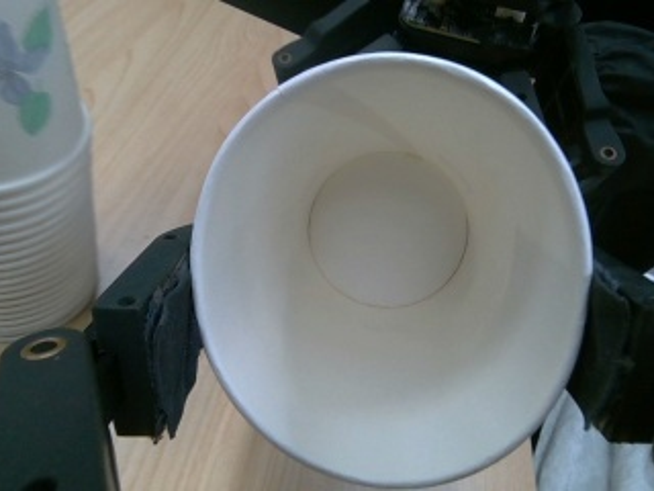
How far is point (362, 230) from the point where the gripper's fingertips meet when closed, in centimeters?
3.3

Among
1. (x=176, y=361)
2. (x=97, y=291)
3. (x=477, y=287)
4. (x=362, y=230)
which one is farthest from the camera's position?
(x=97, y=291)

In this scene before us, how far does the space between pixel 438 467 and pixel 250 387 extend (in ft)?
0.123

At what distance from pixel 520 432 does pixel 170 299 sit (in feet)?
0.217

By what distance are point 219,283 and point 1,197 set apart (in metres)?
0.100

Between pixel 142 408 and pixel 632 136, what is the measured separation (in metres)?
0.295

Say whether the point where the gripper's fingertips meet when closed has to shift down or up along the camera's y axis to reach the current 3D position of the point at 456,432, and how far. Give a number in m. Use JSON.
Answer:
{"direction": "down", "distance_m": 0.029}

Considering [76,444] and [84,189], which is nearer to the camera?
[76,444]

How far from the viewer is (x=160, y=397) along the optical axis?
74 mm

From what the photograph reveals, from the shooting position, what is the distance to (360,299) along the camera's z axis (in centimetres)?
15.1

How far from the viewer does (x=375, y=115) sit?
0.098 meters

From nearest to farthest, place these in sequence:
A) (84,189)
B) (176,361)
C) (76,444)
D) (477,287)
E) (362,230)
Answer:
(76,444) → (176,361) → (477,287) → (362,230) → (84,189)

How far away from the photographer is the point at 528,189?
8.9 centimetres

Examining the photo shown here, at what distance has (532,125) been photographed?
7.8 centimetres

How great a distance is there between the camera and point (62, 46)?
13.2cm

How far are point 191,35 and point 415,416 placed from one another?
0.412 metres

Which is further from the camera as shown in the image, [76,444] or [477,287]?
[477,287]

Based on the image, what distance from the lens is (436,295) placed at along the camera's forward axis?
0.461ft

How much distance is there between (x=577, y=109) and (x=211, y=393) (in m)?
0.196

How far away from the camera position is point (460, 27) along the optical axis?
160 millimetres

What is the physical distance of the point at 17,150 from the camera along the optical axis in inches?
5.26

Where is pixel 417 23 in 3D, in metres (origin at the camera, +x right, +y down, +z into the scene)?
(0.033, -0.081, 0.162)

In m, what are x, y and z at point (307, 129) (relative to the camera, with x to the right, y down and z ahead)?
(-0.004, -0.024, 0.094)

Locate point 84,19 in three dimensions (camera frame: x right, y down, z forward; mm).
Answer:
(-203, -189, 365)

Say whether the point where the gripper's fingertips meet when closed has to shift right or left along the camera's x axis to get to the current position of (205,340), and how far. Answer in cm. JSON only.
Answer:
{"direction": "left", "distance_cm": 3.0}

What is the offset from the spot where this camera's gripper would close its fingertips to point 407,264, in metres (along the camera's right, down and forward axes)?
(0.019, -0.001, 0.031)

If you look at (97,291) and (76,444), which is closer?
(76,444)
